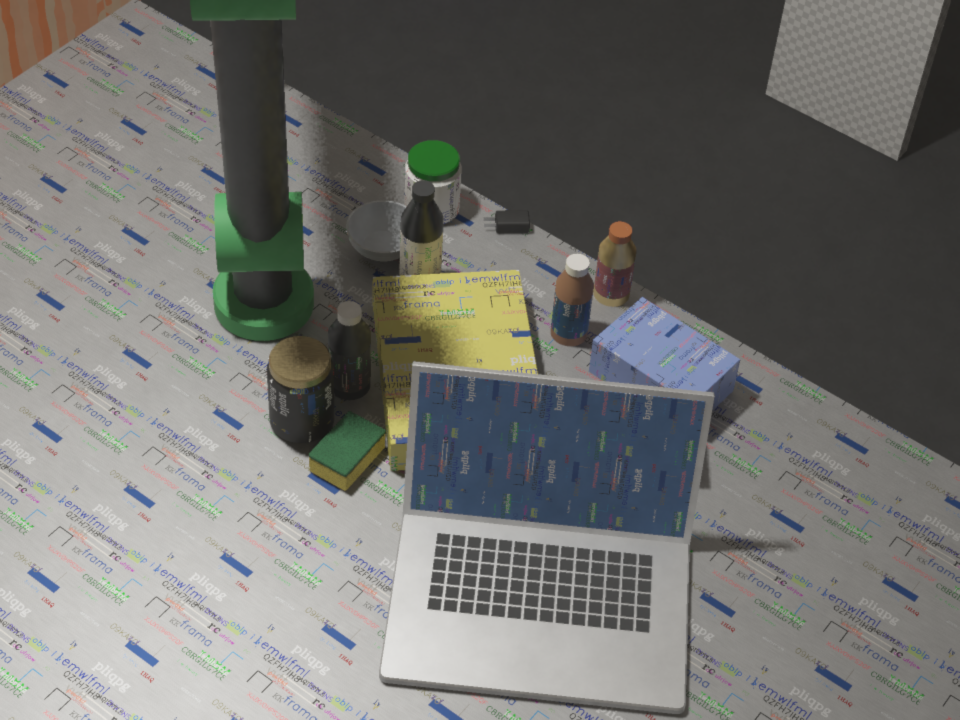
> How far off is the spot at pixel (112, 703) from the bottle @ (350, 352) (m)? Reply in plain English.
Approximately 0.53 m.
> What's the distance to the bottle @ (350, 352) from the camera position (m)? Reply in plain English.
Approximately 2.36 m.
> Does the spot at pixel (612, 462) lie beyond 3 m of the camera?
no
> Which is more close to camera, the spot at pixel (394, 624) or the jar @ (438, 171)? Reply in plain English.
The spot at pixel (394, 624) is the nearer one.
> I'd like the distance from the camera to the charger @ (510, 221). Report lengths in m. Reply in plain English.
Somewhere near 2.63 m.
> How far away from the viewer does the spot at pixel (168, 427) sit (m)? Reply in plain English.
2.39 m.
> Would you say the spot at pixel (112, 703) is behind the spot at pixel (648, 179), depth-wise, from the camera's view?
no
